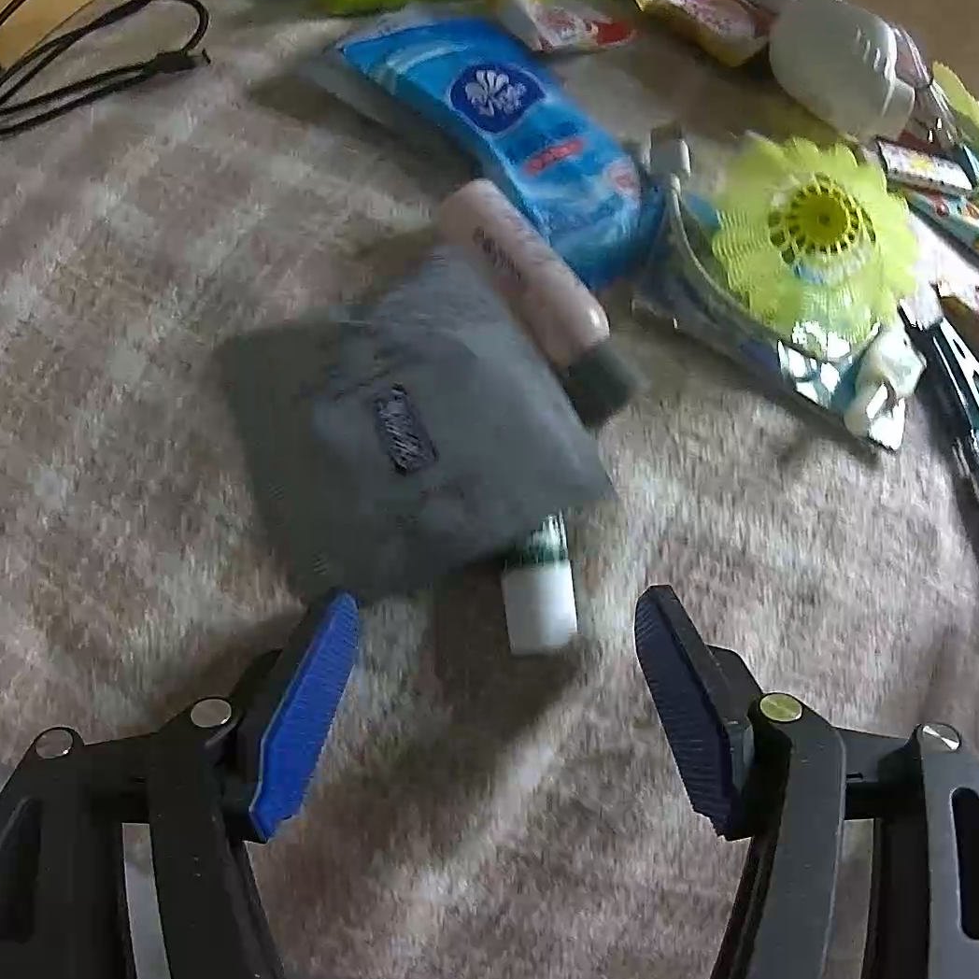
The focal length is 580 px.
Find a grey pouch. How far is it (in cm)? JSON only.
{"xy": [397, 439], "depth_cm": 12.1}
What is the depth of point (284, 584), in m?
0.119
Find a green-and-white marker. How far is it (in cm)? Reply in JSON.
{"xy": [542, 598], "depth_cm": 11.7}
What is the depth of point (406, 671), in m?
0.118
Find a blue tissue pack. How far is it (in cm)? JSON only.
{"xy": [509, 112], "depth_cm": 16.1}
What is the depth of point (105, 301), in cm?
12.9
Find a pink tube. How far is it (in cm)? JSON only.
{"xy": [528, 271], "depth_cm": 13.2}
